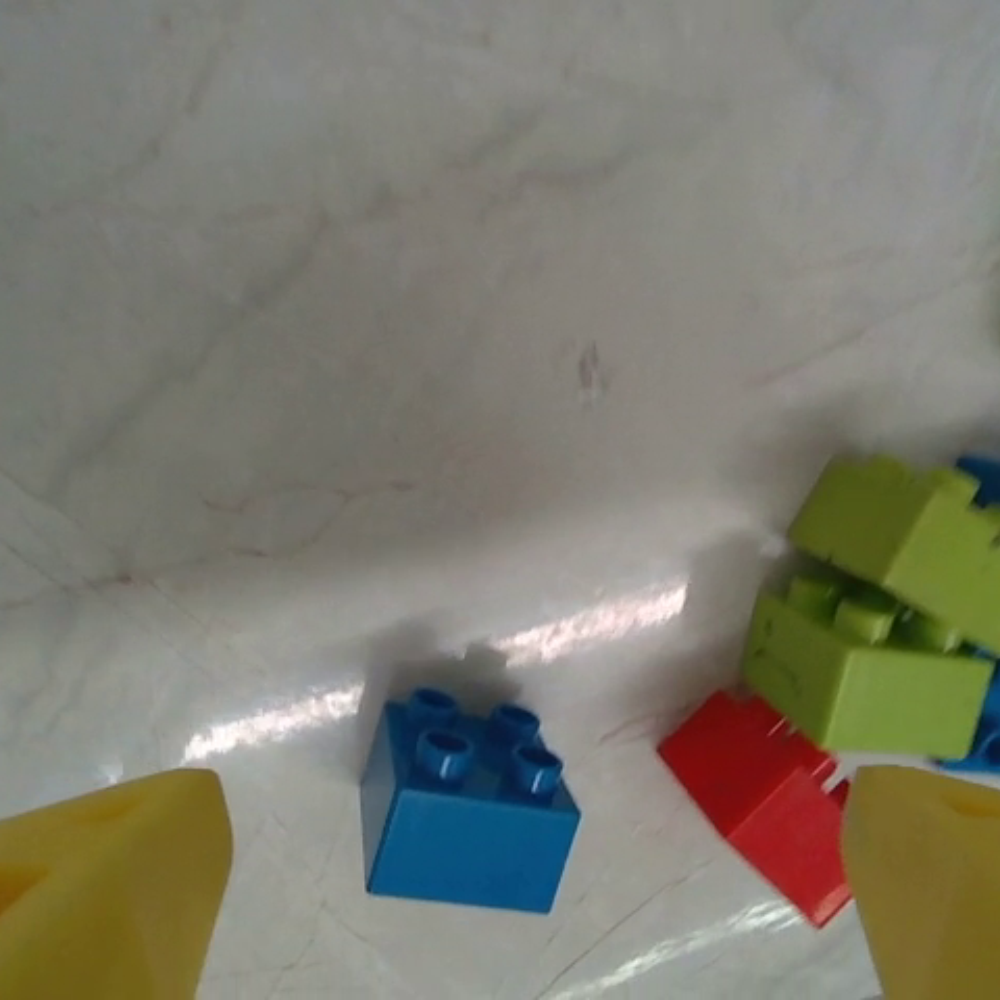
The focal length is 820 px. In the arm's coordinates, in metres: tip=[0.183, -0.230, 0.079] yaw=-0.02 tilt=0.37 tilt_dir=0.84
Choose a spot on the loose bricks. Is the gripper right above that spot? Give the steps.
Loose bricks: at (467, 801)
Going straight down, the gripper lands at: (447, 632)
Offset right in the image ≈ -0.002 m
Offset up in the image ≈ -0.018 m
Image right, in the arm's axes = (cos(yaw), sin(yaw)) = (cos(-0.02), sin(-0.02)) = (1.000, -0.020)
Image up, in the arm's axes = (-sin(yaw), cos(yaw)) = (0.020, 1.000)
Move = offset right × image right + offset up × image up = -0.002 × (1.000, -0.020) + (-0.018) × (0.020, 1.000) = (-0.002, -0.018) m
Target = tip + move = (0.183, -0.230) + (-0.002, -0.018) = (0.181, -0.248) m
Length of the move = √((-0.002)² + (-0.018)²) = 0.018 m
Lined up (within 0.02 m)? 0.018 < 0.02, so yes
